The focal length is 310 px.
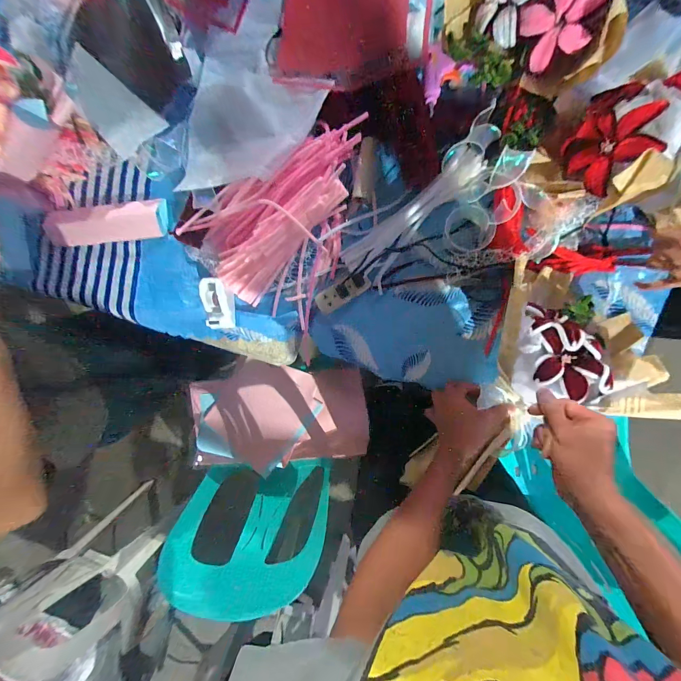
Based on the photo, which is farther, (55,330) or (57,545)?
(57,545)

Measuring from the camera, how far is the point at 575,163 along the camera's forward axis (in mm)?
498

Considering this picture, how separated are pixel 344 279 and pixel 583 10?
526 millimetres

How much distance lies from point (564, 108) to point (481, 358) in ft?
1.451

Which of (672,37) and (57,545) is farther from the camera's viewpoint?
(57,545)

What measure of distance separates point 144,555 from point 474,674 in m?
1.523

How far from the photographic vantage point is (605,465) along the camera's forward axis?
359 mm

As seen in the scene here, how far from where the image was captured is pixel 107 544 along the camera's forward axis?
4.301 feet

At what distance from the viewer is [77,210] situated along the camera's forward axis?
71.3 centimetres

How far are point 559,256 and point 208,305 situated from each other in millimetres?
666

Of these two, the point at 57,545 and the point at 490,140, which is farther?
the point at 57,545

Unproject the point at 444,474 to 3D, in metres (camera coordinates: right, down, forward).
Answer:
(0.198, 0.255, 0.596)

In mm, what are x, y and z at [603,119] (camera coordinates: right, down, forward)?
(387, -325, 460)

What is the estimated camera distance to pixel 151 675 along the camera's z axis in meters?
1.433

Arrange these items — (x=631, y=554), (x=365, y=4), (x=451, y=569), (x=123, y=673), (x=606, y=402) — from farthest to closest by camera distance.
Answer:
(x=123, y=673) > (x=365, y=4) > (x=606, y=402) > (x=451, y=569) > (x=631, y=554)

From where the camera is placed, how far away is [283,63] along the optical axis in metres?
0.597

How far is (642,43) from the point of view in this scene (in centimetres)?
54.9

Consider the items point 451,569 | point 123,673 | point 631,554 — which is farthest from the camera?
point 123,673

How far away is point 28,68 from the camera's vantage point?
1.880ft

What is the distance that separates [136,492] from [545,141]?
1999mm

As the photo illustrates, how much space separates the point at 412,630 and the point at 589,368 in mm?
437

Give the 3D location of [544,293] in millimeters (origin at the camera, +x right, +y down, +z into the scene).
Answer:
(370, -86, 568)

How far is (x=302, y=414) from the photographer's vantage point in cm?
100.9
